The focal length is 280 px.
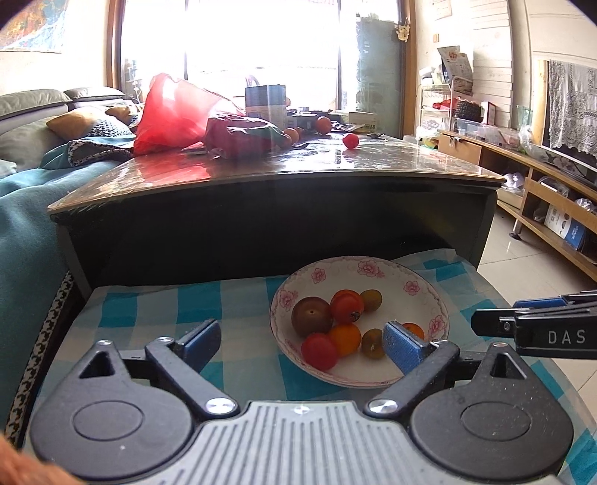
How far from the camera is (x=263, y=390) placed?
23.1 cm

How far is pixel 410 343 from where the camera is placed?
109 mm

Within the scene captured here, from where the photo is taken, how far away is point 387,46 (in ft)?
6.68

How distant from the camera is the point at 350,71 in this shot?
7.161ft

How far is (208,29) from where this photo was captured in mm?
1801

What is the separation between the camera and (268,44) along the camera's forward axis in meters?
1.99

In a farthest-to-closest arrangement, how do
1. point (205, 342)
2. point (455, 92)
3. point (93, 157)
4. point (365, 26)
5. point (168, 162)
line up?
1. point (365, 26)
2. point (455, 92)
3. point (93, 157)
4. point (168, 162)
5. point (205, 342)

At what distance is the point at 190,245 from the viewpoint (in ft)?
1.02

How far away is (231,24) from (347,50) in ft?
3.67

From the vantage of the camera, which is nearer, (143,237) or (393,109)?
(143,237)

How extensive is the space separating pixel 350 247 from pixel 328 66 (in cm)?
255.9

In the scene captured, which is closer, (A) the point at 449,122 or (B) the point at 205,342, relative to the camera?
(B) the point at 205,342

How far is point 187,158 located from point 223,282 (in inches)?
8.74

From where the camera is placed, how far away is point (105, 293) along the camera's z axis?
309mm

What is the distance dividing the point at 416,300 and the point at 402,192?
13.0cm

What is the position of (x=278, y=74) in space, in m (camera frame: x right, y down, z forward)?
(-0.203, -1.725, 2.182)

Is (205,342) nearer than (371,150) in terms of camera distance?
Yes

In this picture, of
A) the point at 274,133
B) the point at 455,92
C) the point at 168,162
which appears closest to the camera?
the point at 274,133

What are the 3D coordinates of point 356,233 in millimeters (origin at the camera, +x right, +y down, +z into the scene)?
(71, -32, 343)

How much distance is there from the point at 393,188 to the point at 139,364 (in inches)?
12.20

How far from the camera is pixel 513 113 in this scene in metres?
1.15

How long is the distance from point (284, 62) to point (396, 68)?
3.648ft

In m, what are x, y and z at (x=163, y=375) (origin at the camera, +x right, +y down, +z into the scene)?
(-0.042, 0.036, 0.072)
